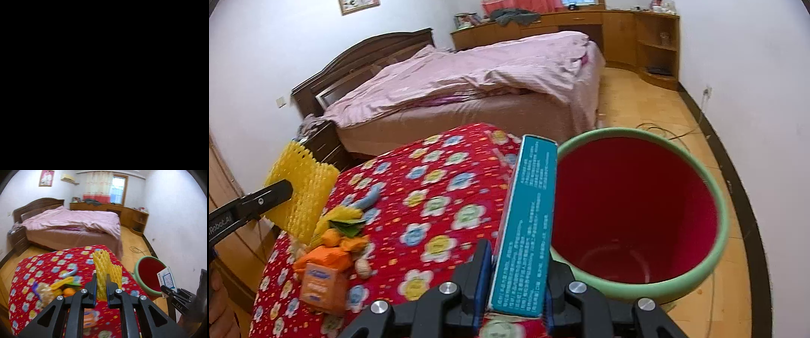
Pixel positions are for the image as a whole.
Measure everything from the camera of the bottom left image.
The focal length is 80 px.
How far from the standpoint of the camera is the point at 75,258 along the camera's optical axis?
1.201ft

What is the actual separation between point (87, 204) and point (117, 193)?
145.6 cm

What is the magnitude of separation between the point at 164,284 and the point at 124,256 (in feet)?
4.082

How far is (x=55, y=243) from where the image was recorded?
3.397 feet

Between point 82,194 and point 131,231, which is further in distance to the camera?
point 82,194

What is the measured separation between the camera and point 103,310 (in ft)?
0.644

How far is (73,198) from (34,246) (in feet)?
9.763

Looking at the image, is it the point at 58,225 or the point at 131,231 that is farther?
the point at 131,231

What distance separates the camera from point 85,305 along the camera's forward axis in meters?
0.063

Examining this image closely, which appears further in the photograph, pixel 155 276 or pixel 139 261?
pixel 155 276

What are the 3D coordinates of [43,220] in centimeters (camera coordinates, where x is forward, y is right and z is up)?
(115.6, -119.7, 69.5)

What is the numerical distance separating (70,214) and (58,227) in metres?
0.816

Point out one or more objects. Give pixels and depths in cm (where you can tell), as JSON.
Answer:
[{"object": "bin", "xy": [137, 272], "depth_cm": 32.7}, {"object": "yellow foam net", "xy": [107, 265]}]

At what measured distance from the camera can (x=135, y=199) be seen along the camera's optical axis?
2548 mm

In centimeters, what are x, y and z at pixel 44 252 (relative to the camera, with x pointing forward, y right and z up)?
(115.3, -105.3, 4.4)

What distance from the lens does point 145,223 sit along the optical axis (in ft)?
6.968

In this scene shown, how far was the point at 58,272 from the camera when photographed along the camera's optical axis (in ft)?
0.930

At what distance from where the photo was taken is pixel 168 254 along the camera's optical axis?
0.980m
